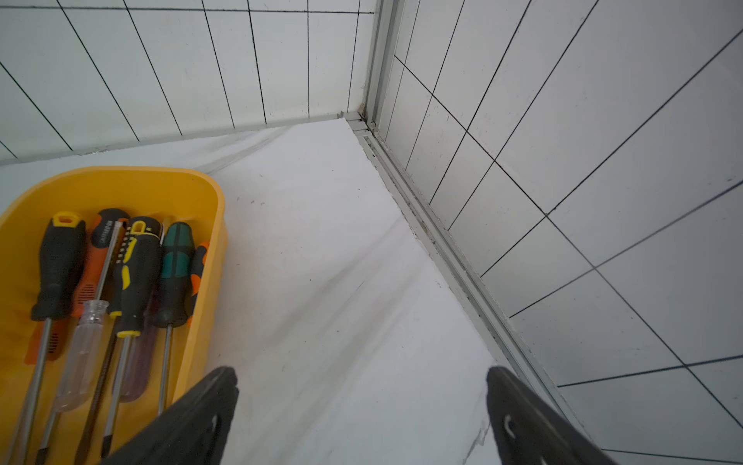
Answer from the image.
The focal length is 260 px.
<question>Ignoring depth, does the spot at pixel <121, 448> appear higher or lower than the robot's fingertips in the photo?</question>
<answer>In the photo, the spot at pixel <121, 448> appears lower than the robot's fingertips.</answer>
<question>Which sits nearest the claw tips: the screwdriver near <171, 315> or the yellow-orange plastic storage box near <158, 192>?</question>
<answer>Pretty sure it's the screwdriver.</answer>
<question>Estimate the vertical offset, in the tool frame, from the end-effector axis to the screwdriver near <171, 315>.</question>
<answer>Move 7.1 cm down.</answer>
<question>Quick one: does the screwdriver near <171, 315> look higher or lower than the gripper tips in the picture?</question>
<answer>In the picture, the screwdriver near <171, 315> appears higher than the gripper tips.</answer>
